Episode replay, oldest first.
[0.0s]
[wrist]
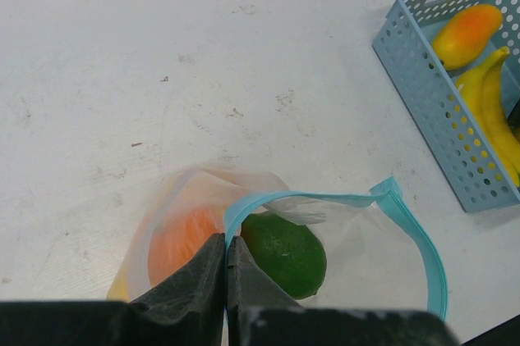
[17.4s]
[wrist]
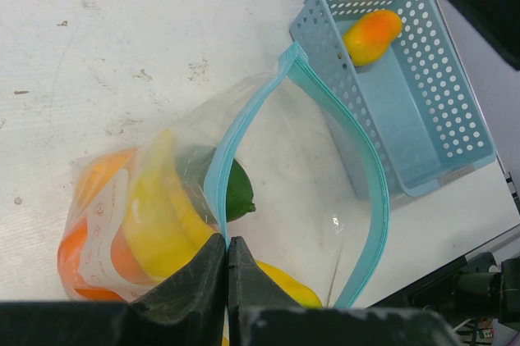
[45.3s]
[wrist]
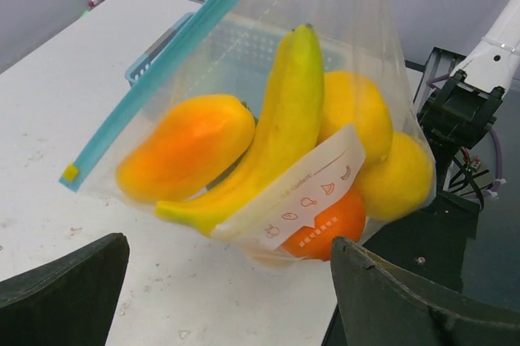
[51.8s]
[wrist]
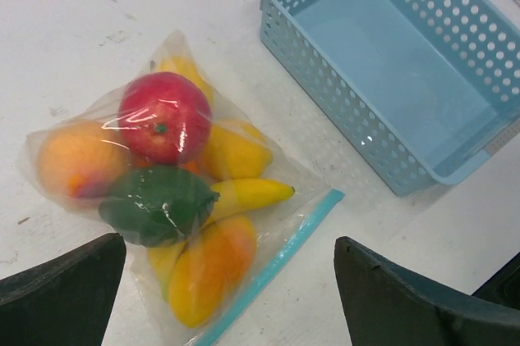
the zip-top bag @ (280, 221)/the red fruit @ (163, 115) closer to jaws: The red fruit.
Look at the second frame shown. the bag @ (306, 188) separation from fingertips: 32 centimeters.
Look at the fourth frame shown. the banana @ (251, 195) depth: 34 centimeters.
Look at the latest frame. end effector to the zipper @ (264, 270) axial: 9 centimeters.
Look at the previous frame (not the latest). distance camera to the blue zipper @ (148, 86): 22 centimeters.
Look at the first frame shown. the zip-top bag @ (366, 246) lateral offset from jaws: 15 centimeters to the right.
